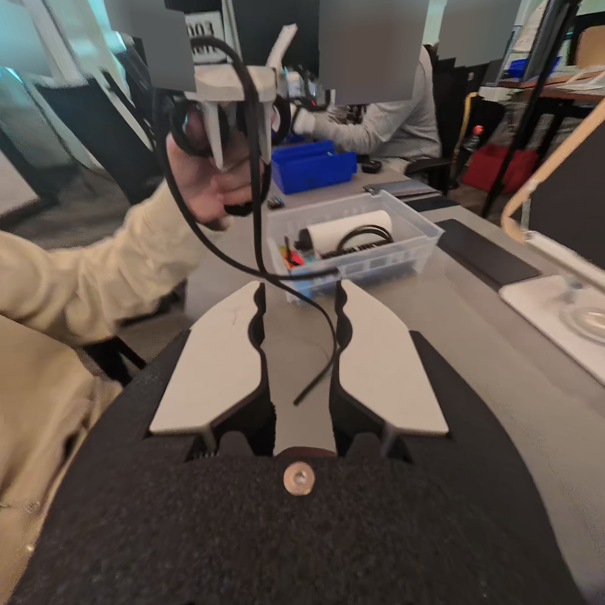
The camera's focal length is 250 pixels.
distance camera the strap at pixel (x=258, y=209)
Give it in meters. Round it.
0.2
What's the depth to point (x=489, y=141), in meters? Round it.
2.5
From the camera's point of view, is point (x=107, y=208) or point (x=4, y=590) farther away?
point (x=107, y=208)
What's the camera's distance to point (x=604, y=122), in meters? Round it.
0.3
